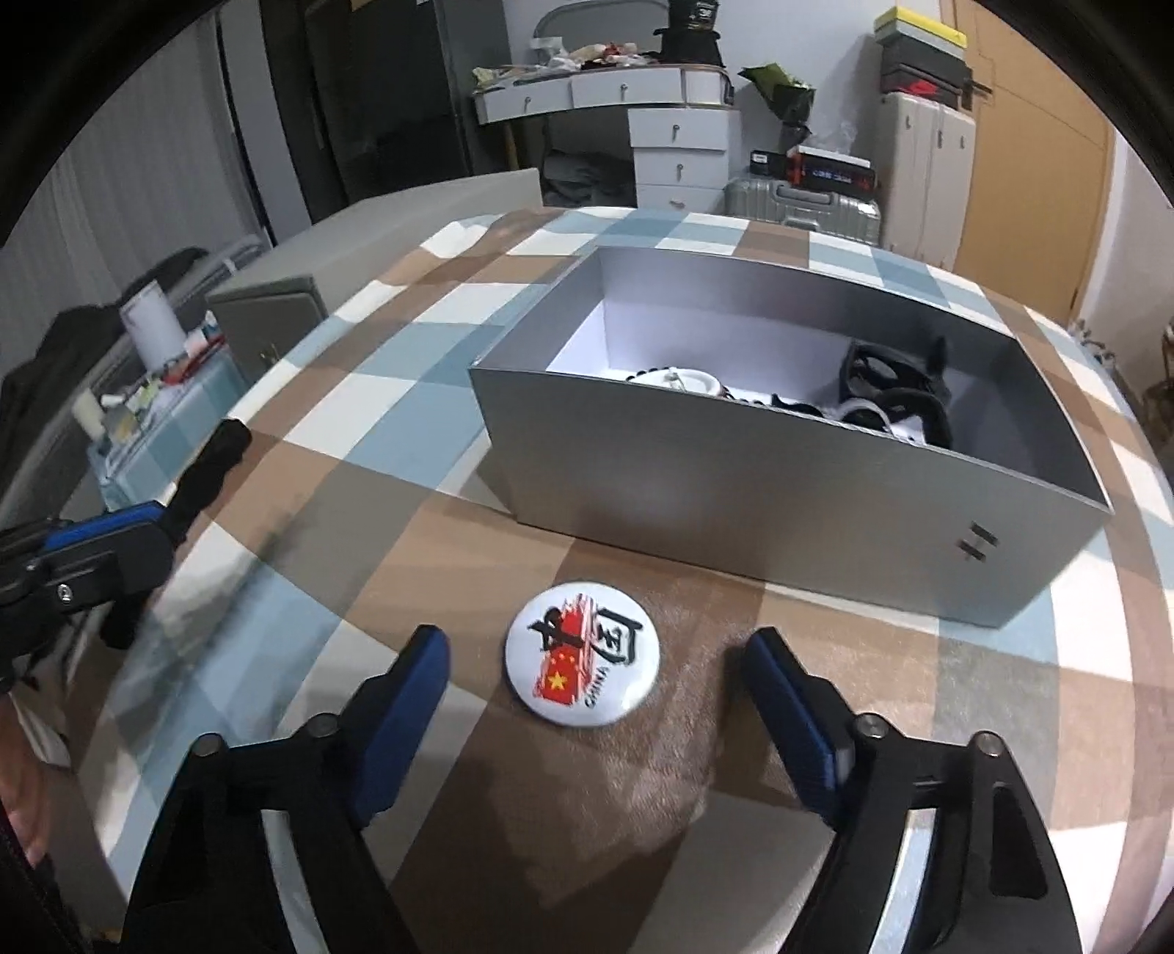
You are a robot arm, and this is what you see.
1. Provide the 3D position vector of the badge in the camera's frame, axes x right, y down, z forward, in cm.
(-0.5, 3.9, 11.8)
